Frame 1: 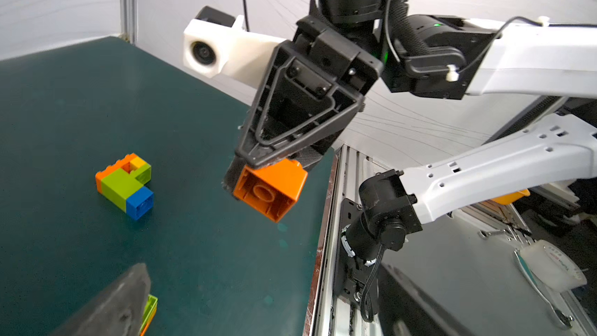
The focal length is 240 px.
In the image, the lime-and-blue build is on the left.
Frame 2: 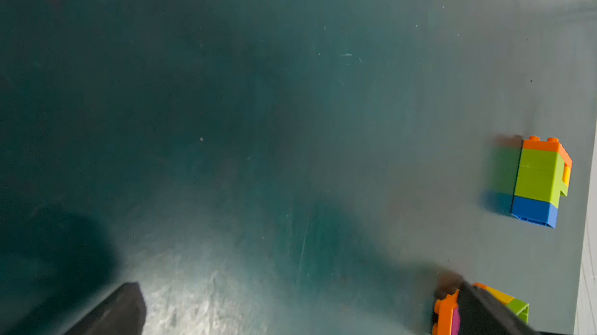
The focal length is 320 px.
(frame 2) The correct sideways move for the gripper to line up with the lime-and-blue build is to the right.
